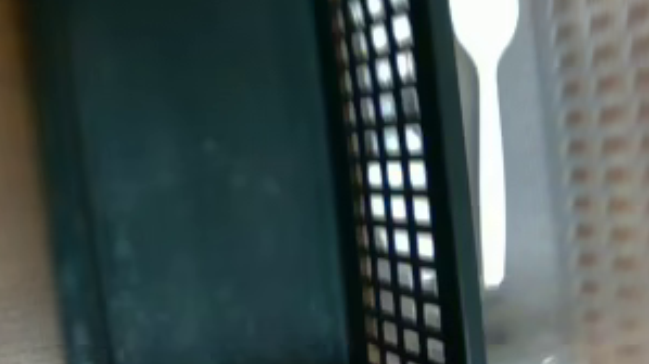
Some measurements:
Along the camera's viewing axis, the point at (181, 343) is 278 millimeters out.
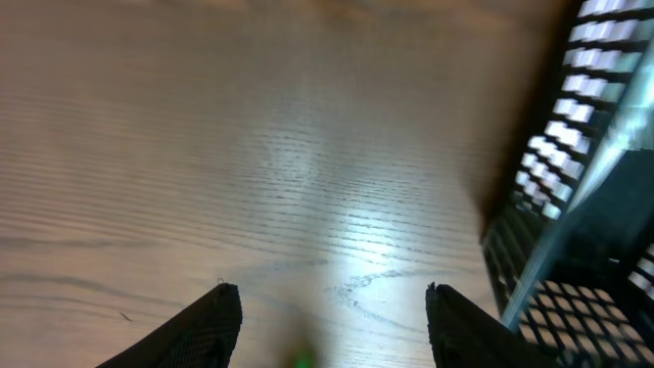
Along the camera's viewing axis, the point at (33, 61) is 214 millimeters out.
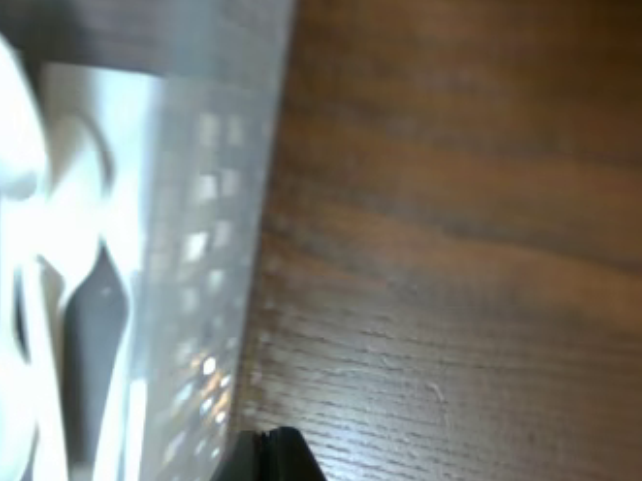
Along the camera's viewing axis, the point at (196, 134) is 201 millimeters out.
